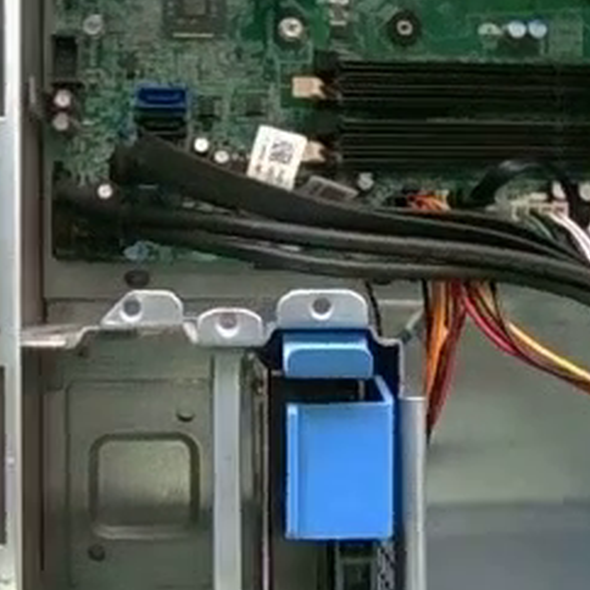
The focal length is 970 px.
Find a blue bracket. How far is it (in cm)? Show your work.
Position in the image: (342, 447)
Endpoints: (340, 332), (340, 540)
Span in pixels = 540 − 332 = 208 px
Physical span ≈ 4.0 cm
Distance = focal length × physical span ÷ span in pixels = 970 × 4.0 ÷ 208 = 18.7 cm
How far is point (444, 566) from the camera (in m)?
0.35
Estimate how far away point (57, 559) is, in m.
0.33
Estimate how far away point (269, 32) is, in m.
0.33
